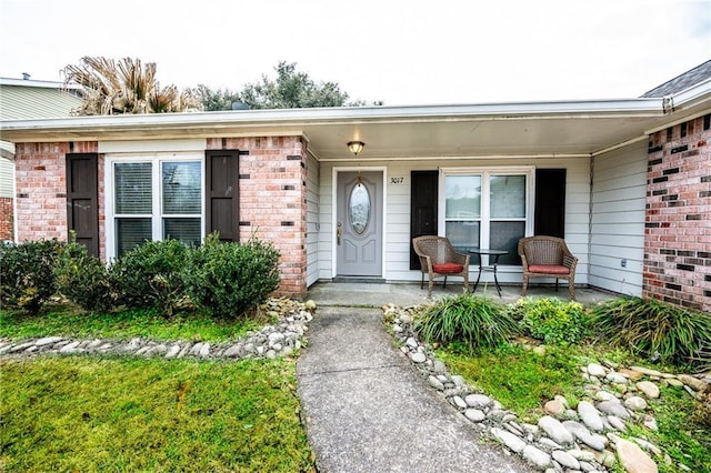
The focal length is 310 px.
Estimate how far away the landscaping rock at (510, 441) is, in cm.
172.0
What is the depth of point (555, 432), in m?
1.771
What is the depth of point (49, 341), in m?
2.928
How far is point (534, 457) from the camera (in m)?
1.601
